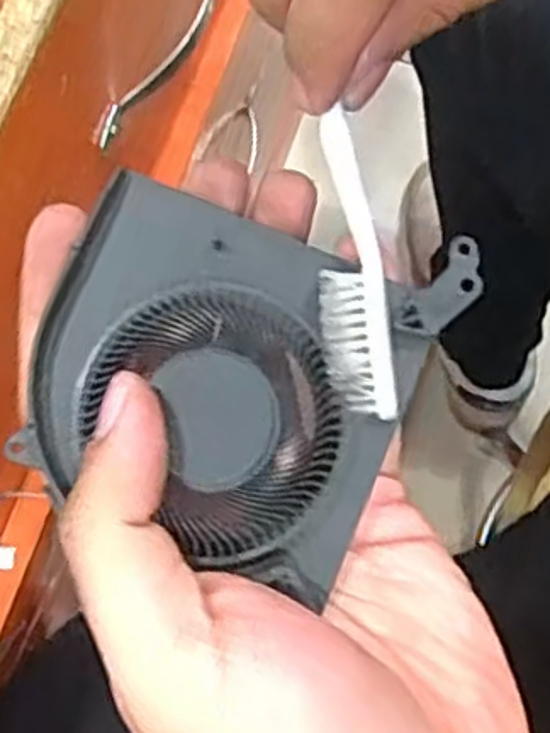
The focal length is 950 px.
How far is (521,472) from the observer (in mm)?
890

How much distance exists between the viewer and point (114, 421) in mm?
199

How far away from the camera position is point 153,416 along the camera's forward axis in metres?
0.201

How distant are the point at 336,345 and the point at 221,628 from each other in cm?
6.5

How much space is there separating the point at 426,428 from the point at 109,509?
85.6cm

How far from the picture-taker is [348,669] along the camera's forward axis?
0.644 feet

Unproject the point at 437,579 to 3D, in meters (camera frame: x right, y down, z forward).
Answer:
(0.036, 0.047, 0.228)

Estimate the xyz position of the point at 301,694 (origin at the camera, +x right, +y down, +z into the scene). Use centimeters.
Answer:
(0.4, 5.9, 18.6)

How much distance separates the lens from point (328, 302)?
21.8 cm

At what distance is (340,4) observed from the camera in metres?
0.178

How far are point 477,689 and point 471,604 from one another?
0.058ft

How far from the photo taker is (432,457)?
3.367ft

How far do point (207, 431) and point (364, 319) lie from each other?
43 mm

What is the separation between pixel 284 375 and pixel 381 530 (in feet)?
0.147

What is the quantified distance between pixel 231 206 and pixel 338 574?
0.290 ft

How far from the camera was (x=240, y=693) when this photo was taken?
0.184m

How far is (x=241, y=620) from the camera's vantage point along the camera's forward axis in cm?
19.2

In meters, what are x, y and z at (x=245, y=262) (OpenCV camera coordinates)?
(-0.007, -0.025, 0.226)
